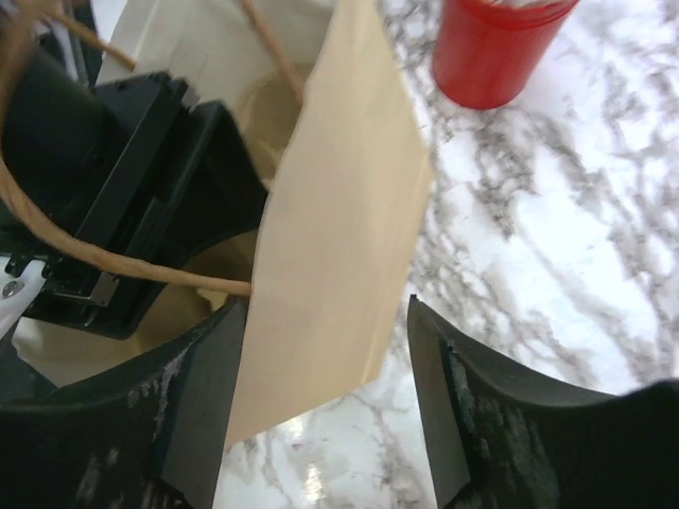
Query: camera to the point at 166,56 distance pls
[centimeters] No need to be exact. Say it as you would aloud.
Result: twenty-two centimetres
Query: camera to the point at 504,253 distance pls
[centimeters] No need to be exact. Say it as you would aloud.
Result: forty-three centimetres
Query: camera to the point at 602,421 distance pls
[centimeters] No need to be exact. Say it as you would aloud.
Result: four centimetres
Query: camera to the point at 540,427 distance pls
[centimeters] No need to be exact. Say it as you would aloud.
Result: five centimetres
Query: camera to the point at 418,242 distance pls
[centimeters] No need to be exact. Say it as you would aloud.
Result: forty-four centimetres
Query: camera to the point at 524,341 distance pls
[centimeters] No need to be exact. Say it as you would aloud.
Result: forty-two centimetres
